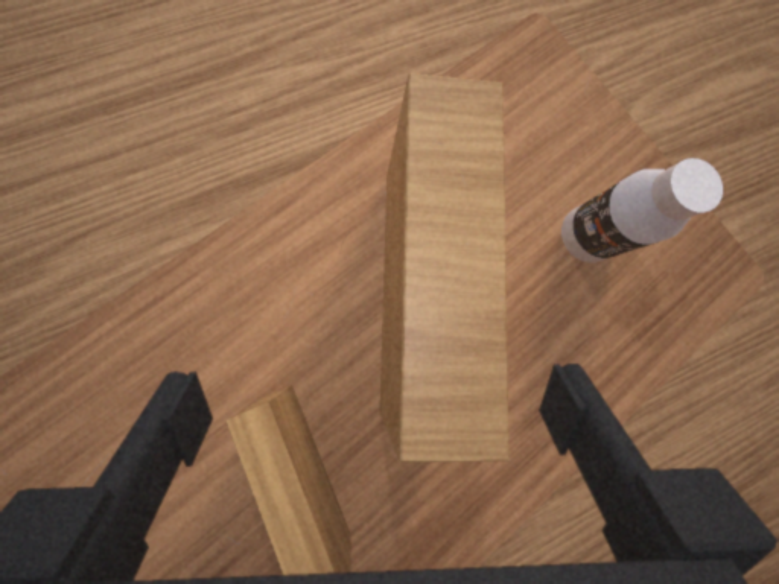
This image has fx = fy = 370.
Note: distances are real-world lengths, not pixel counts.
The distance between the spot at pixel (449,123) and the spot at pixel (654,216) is 0.14 m.
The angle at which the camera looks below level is 80°.
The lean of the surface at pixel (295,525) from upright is 90°.
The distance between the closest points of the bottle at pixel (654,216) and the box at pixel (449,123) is 0.09 m.
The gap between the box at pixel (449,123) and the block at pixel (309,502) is 0.05 m.
